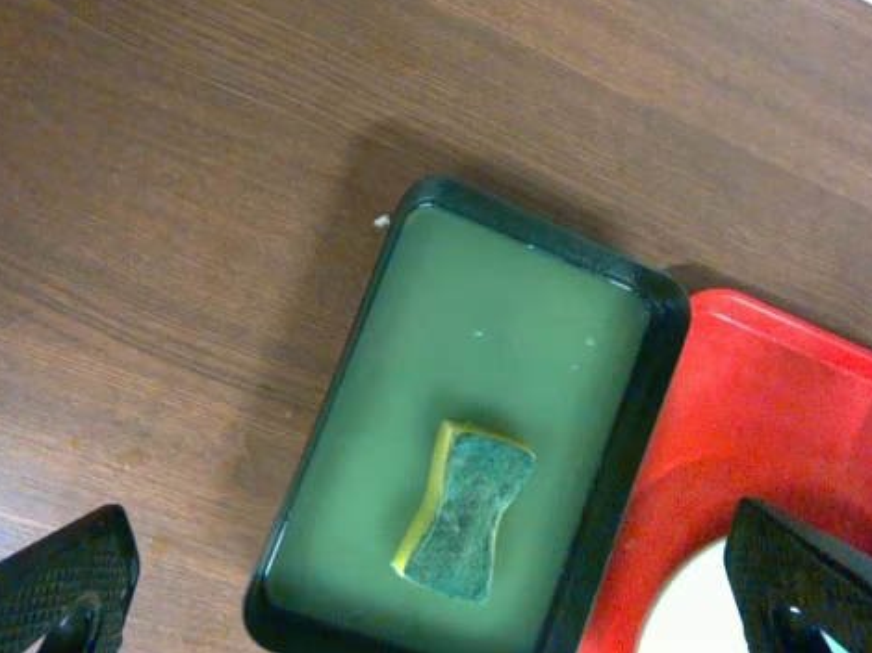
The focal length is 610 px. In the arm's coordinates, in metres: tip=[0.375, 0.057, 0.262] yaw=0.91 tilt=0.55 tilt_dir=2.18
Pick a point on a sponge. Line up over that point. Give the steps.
Sponge: pixel (464, 512)
Going straight down, the gripper lands at: (354, 406)
Offset right in the picture: about 0.063 m
Offset up in the picture: about -0.058 m
Picture right, in the arm's axes = (cos(yaw), sin(yaw)) = (cos(0.91), sin(0.91)) = (0.614, 0.790)
Picture up, in the arm's axes = (-sin(yaw), cos(yaw)) = (-0.790, 0.614)
Move = offset right * picture right + offset up * picture up = 0.063 * (0.614, 0.790) + (-0.058) * (-0.790, 0.614) = (0.085, 0.014) m
Goal = tip + move = (0.375, 0.057) + (0.085, 0.014) = (0.460, 0.071) m
Distance to move = sqrt(0.085^2 + 0.014^2) = 0.086 m
Already lined up (within 0.02 m)? 0.086 >= 0.02, so no
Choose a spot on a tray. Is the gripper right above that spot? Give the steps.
Tray: pixel (360, 375)
Going straight down, the gripper lands at: (354, 406)
Offset right in the picture: about 0.003 m
Offset up in the picture: about 0.019 m
Picture right, in the arm's axes = (cos(yaw), sin(yaw)) = (cos(0.91), sin(0.91)) = (0.614, 0.790)
Picture up, in the arm's axes = (-sin(yaw), cos(yaw)) = (-0.790, 0.614)
Move = offset right * picture right + offset up * picture up = 0.003 * (0.614, 0.790) + 0.019 * (-0.790, 0.614) = (-0.013, 0.014) m
Goal = tip + move = (0.375, 0.057) + (-0.013, 0.014) = (0.362, 0.071) m
Distance to move = sqrt((-0.013)^2 + 0.014^2) = 0.019 m
Lined up (within 0.02 m)? 0.019 < 0.02, so yes
